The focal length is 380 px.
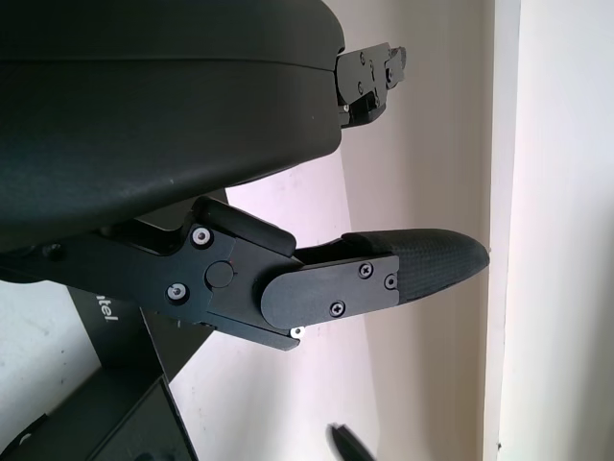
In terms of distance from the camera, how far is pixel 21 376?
14.3 cm

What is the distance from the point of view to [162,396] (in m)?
0.169

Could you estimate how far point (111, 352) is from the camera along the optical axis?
17.5 cm

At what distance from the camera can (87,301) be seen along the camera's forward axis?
165 millimetres

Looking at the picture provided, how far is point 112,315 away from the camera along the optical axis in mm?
167

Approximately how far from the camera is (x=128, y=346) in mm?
173

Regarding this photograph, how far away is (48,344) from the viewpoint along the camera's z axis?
0.152 m
